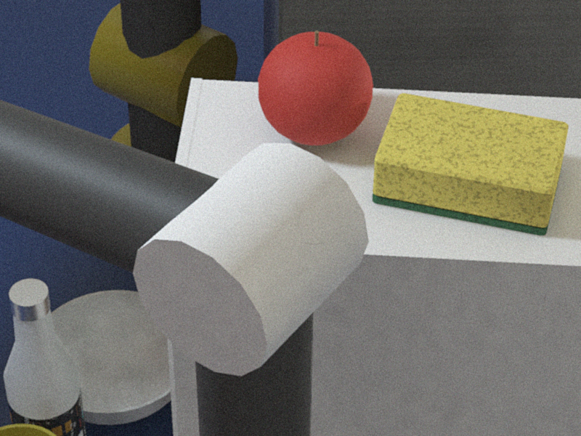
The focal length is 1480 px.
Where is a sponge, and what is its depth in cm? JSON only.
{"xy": [470, 163], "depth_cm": 89.4}
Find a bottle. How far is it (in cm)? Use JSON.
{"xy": [41, 367], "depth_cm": 117.2}
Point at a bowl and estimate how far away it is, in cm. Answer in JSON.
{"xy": [115, 355], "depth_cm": 139.9}
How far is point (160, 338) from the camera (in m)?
1.40
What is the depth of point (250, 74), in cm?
173.4
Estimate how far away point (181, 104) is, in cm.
145.0
